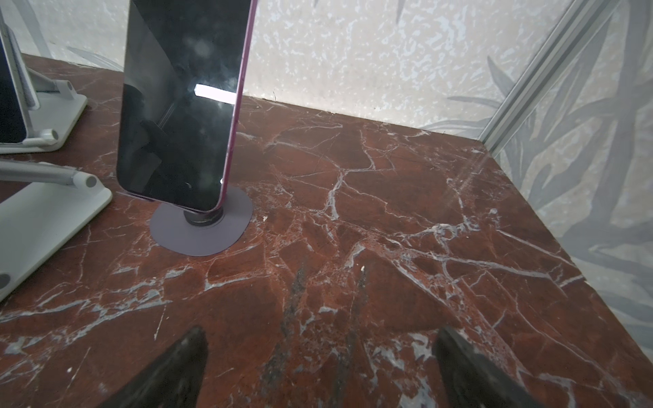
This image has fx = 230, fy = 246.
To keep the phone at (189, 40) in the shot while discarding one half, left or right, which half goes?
Right.
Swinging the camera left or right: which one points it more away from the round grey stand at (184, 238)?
Right.
